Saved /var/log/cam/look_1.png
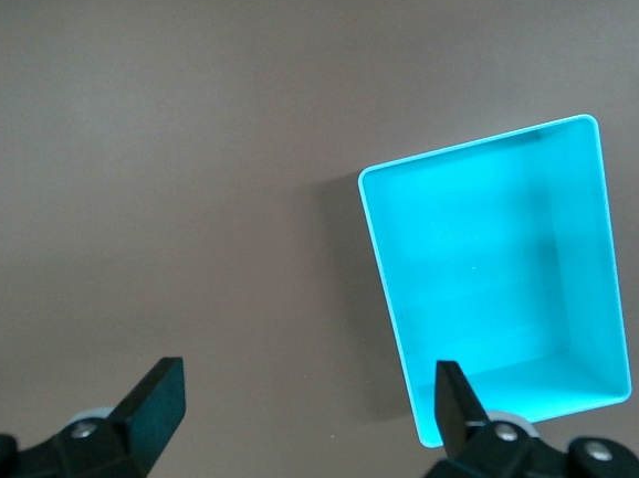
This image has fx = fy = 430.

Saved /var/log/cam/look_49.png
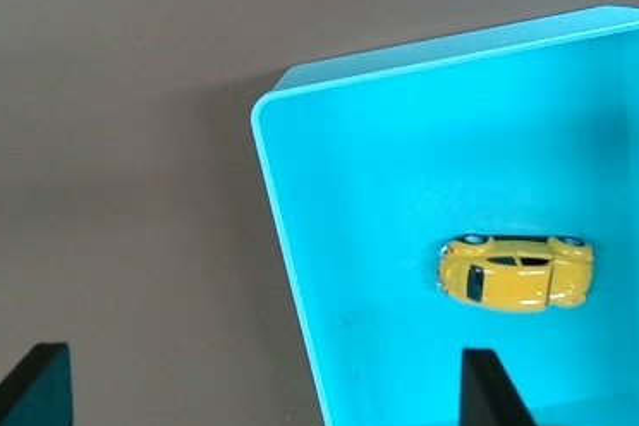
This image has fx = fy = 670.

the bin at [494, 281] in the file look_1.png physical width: 259 mm
